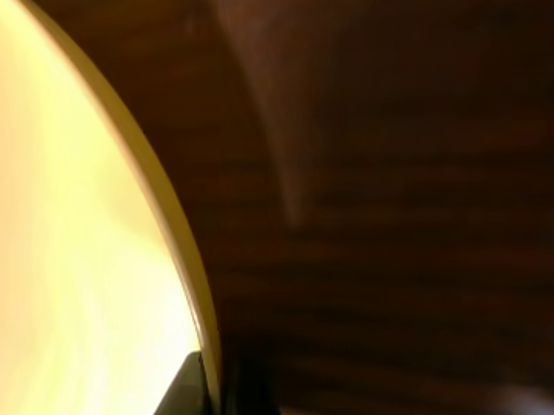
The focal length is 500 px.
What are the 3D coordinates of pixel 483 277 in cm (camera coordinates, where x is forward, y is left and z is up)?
(7.3, -2.8, -1.0)

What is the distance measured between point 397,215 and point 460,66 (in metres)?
0.02

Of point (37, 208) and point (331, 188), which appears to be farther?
point (37, 208)

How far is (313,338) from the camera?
0.286 feet

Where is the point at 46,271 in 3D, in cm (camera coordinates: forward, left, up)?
(10.6, 5.1, -1.4)

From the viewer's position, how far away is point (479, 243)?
0.07 m

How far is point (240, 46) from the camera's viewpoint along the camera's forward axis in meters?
0.08

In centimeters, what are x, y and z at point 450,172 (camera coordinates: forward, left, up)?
(7.1, -2.3, 0.5)

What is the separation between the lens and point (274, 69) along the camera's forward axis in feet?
0.25

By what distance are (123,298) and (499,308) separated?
0.07 meters

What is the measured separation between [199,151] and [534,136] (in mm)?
50

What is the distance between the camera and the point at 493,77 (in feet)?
0.21

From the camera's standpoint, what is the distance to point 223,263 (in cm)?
9.0

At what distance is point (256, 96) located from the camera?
0.08 metres

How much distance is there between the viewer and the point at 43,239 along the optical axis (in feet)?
0.34

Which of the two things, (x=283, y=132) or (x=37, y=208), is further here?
(x=37, y=208)

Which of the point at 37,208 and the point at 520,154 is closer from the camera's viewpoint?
the point at 520,154

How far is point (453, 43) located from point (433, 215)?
23 mm

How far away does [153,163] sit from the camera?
90mm

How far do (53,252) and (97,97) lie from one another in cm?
3.7
